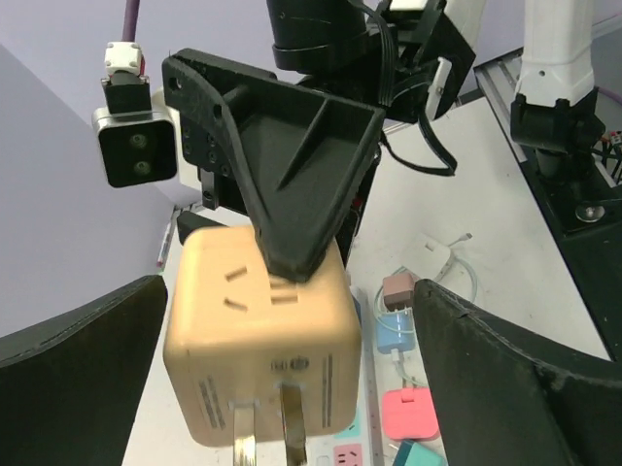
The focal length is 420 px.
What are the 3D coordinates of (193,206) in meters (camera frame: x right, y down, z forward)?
(-0.291, -0.066, 1.039)

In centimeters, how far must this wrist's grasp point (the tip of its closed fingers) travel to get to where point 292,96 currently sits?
8.1

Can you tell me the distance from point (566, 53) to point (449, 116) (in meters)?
0.33

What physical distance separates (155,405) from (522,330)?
0.71 metres

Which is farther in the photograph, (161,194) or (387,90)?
(161,194)

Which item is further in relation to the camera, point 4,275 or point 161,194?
point 161,194

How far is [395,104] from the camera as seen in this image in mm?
288

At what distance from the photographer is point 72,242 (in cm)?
74.4

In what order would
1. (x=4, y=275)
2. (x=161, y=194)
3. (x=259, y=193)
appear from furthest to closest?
(x=161, y=194) → (x=4, y=275) → (x=259, y=193)

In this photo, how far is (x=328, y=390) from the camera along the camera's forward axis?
129 mm

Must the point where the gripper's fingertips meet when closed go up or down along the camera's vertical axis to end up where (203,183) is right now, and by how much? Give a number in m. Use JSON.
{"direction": "up", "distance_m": 0.047}

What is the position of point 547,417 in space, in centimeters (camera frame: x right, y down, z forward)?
(3.8, 2.9, 6.7)

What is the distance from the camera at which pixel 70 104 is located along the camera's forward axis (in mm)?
830

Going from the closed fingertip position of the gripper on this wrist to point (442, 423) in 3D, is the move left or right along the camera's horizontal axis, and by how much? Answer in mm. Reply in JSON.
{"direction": "right", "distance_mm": 45}

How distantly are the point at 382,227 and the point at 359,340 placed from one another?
570mm

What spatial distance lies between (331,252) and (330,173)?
0.109 ft

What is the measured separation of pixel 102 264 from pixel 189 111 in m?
0.70

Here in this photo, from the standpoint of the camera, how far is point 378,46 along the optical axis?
0.28 metres

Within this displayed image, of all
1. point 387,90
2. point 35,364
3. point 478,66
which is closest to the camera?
point 35,364

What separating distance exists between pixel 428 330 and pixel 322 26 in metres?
0.18

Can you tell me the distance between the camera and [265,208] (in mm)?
142

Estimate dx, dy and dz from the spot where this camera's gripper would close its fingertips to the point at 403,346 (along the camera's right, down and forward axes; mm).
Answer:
(126, 125, 384)

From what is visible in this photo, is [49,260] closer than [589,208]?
No

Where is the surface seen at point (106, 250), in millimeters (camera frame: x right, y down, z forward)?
(-400, 35, 810)

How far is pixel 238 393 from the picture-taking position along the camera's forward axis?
0.12 metres

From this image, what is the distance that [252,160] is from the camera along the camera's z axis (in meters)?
0.16

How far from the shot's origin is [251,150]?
16.6cm
